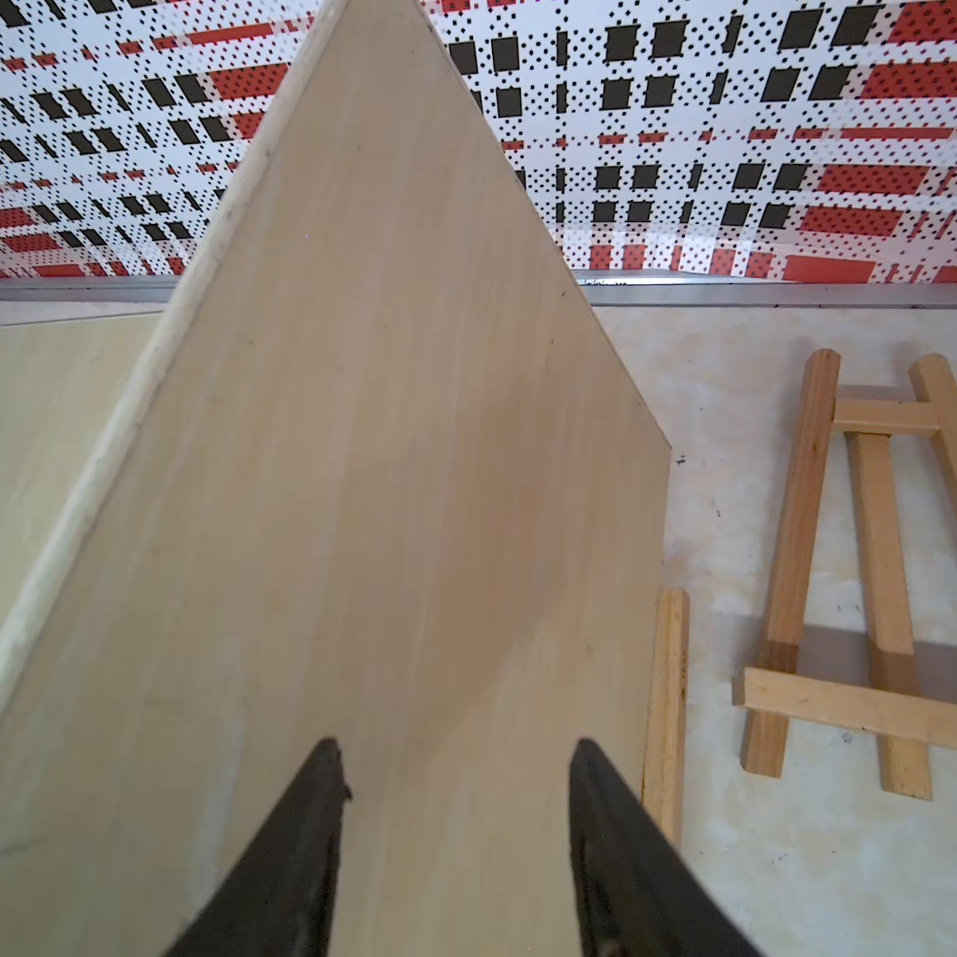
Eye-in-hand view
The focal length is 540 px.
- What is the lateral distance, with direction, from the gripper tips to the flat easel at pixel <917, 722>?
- right: 24.6 cm
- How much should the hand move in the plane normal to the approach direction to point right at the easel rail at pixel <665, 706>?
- right: 12.1 cm, down: 15.7 cm
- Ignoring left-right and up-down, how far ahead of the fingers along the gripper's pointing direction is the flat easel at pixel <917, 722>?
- 13.7 cm
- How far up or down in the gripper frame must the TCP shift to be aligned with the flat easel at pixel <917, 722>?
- down: 14.9 cm
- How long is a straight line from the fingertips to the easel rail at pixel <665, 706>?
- 25.1 cm
